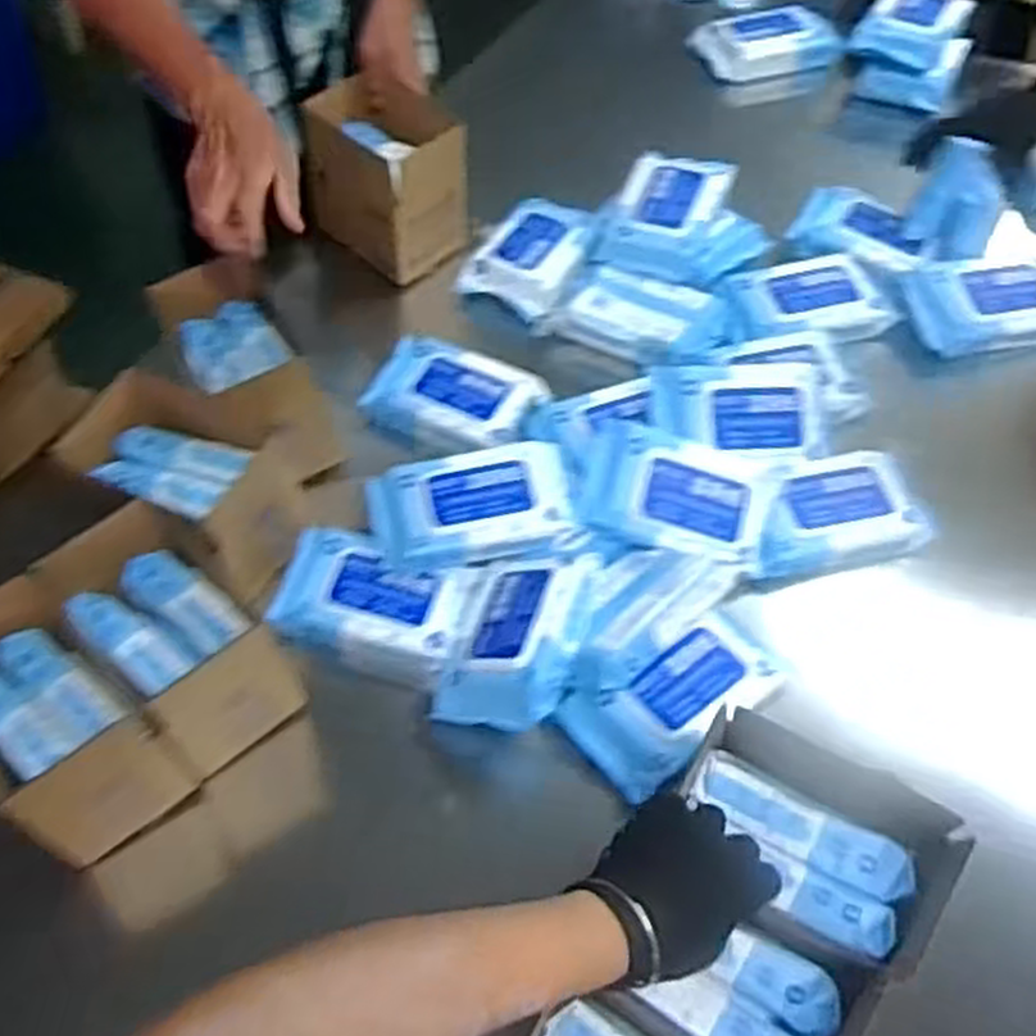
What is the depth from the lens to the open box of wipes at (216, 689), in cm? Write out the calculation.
Edges: (90, 529), (265, 739)
Real span across the view ~ 21.9 cm
Apparent span = sqrt((265 - 90)**2 + (739 - 529)**2) = 273 px
Focal length ~ 1030 px
Distance from the camera = focal length * real span / apparent span = 1030 * 21.9 / 273 = 82.6 cm
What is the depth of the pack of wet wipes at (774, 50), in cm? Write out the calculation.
Edges: (698, 58), (836, 29)
Real span across the view ~ 19.0 cm
Apparent span = sqrt((836 - 698)**2 + (58 - 29)**2) = 141 px
Distance from the camera = focal length * real span / apparent span = 1030 * 19.0 / 141 = 138.8 cm
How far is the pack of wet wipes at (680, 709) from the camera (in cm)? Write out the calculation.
Edges: (589, 764), (745, 634)
Real span across the view ~ 16.8 cm
Apparent span = sqrt((745 - 589)**2 + (764 - 634)**2) = 203 px
Distance from the camera = focal length * real span / apparent span = 1030 * 16.8 / 203 = 85.2 cm
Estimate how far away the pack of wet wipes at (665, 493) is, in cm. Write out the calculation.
Edges: (580, 466), (766, 524)
Real span across the view ~ 17.3 cm
Apparent span = sqrt((766 - 580)**2 + (524 - 466)**2) = 195 px
Distance from the camera = focal length * real span / apparent span = 1030 * 17.3 / 195 = 91.4 cm
